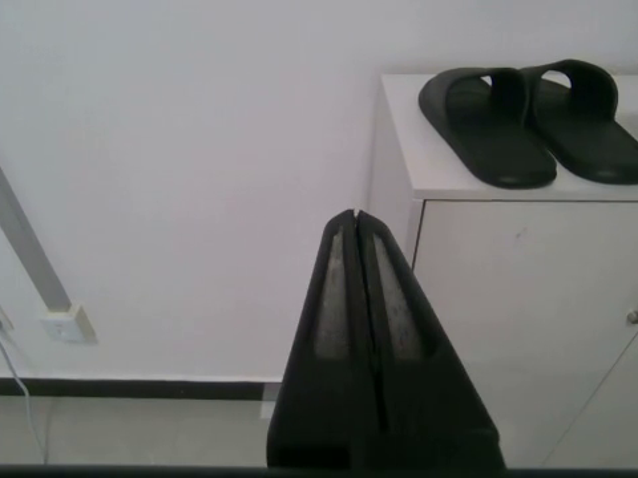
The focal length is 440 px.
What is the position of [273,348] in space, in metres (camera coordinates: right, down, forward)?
(-0.086, 0.200, 0.785)

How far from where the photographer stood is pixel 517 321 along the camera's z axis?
0.367 metres

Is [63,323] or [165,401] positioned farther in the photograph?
[165,401]

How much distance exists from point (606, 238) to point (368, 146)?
293 mm

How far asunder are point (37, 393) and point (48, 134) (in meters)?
0.606

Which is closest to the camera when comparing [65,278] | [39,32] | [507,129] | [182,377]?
[507,129]

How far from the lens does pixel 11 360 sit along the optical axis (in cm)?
81.0

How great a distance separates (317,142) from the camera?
535 millimetres

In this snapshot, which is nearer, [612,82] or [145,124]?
[612,82]

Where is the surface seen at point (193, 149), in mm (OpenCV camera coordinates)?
(-158, -112, 540)

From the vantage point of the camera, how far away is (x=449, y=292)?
1.119 feet

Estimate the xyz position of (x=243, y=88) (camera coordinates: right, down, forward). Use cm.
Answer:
(-8.7, -17.3, 49.6)

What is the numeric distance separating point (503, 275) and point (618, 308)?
11.9 centimetres

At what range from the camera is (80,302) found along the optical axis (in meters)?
0.710

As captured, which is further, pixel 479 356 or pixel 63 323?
pixel 63 323

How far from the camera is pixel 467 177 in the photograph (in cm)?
29.3

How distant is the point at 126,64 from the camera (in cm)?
47.8

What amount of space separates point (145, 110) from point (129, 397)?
620 millimetres

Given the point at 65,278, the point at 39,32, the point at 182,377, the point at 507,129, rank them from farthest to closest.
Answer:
the point at 182,377 > the point at 65,278 > the point at 39,32 > the point at 507,129

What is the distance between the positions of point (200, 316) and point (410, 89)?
0.504 meters

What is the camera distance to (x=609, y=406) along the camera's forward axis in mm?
459

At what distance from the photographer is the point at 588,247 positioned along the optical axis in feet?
1.038

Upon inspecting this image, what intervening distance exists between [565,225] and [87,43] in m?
0.498
